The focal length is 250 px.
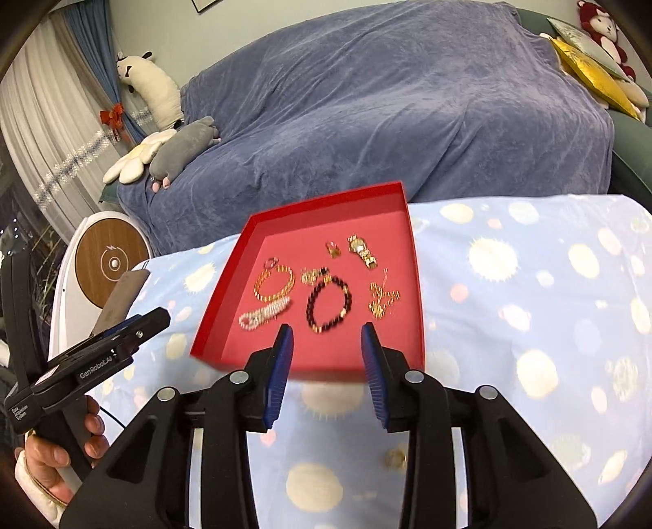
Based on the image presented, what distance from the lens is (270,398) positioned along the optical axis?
7.5 cm

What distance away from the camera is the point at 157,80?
3.564 ft

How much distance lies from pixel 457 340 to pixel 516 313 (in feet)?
0.23

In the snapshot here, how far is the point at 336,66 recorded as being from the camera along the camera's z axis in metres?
0.82

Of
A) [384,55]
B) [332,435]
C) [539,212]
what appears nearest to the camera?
[332,435]

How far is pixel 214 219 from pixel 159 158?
48.0 centimetres

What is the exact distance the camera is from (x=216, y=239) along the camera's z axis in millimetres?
1013

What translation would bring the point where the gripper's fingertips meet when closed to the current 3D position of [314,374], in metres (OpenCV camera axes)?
(-0.011, 0.057, 0.069)

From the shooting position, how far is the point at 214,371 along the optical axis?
0.880 ft

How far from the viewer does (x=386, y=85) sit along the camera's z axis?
2.591 feet

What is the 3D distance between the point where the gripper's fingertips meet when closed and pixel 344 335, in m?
0.13

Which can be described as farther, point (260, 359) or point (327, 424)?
point (327, 424)

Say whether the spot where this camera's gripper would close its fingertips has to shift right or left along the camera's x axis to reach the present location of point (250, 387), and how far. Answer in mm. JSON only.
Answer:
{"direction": "left", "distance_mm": 27}

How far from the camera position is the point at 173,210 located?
958 mm

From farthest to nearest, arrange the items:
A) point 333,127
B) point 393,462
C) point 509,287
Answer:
point 333,127 → point 509,287 → point 393,462

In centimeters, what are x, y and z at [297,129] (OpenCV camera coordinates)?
(-10.2, -47.5, 78.9)

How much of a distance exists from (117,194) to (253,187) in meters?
0.85

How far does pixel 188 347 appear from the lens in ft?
1.01

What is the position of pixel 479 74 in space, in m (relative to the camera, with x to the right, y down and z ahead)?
(0.602, -0.746, 0.631)

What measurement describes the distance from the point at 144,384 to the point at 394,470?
1.201 ft

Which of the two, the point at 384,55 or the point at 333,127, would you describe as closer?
the point at 333,127

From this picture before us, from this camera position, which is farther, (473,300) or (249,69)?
(249,69)

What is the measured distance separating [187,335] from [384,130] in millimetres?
691

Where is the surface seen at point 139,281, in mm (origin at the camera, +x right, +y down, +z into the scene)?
(-444, 42, 476)

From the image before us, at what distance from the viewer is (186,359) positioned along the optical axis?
0.29 metres

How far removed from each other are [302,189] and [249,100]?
723mm

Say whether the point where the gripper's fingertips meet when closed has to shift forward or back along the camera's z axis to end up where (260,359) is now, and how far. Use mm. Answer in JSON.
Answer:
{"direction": "back", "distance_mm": 38}
